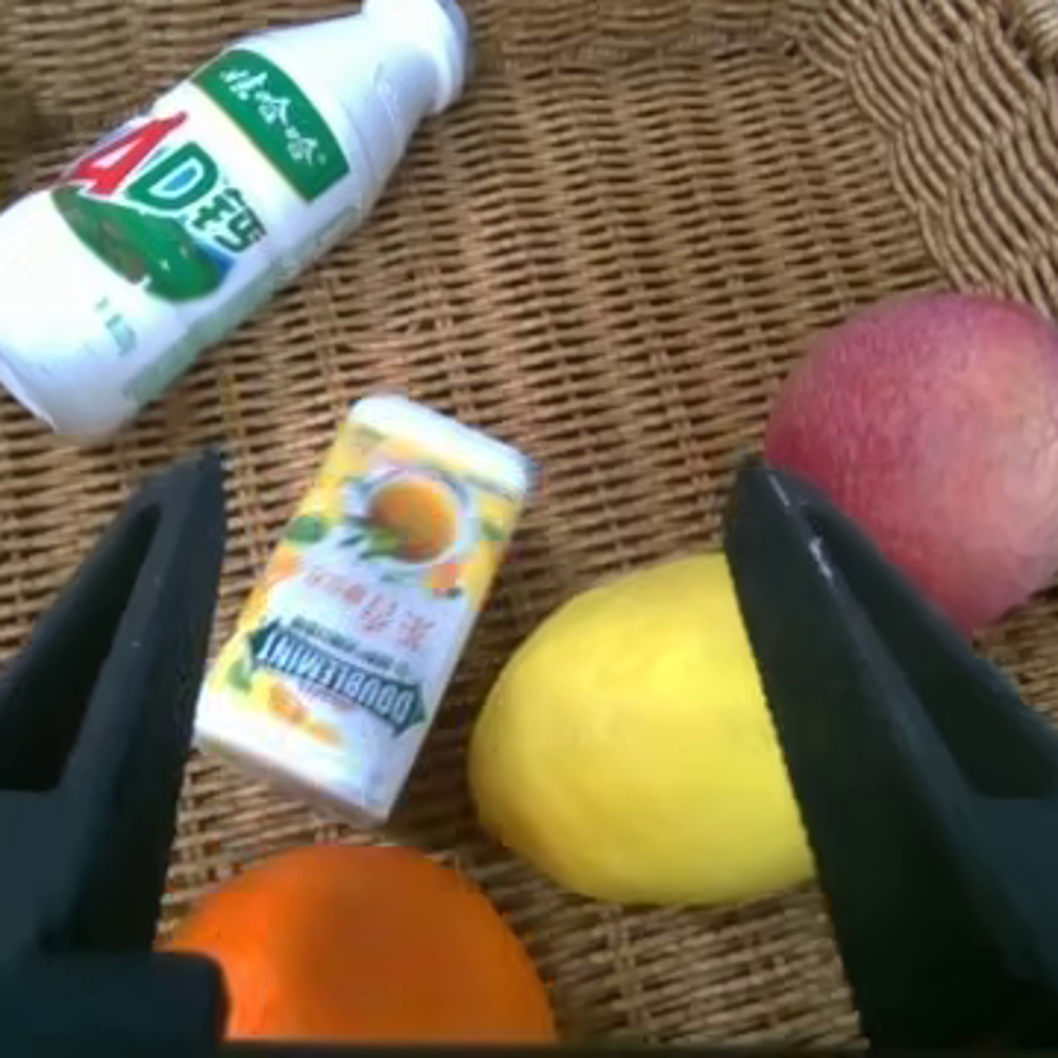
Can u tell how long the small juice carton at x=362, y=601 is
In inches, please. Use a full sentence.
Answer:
The length of the small juice carton at x=362, y=601 is about 3.2 in.
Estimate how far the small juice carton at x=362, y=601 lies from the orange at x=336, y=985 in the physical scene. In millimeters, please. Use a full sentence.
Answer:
The distance separating the orange at x=336, y=985 and the small juice carton at x=362, y=601 is roughly 70 mm.
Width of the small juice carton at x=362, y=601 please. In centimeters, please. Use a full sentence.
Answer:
Side to side, the width of the small juice carton at x=362, y=601 is about 4.0 cm.
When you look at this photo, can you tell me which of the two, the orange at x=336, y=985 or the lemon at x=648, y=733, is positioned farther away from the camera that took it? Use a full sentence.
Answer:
Of the orange at x=336, y=985 and the lemon at x=648, y=733, the more remote from the camera is the lemon.
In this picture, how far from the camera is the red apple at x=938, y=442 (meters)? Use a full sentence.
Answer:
In camera coordinates, the red apple at x=938, y=442 has a depth of 0.183 m.
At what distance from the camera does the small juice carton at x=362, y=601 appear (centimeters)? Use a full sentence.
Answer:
The camera sees the small juice carton at x=362, y=601 at a depth of 18.4 cm.
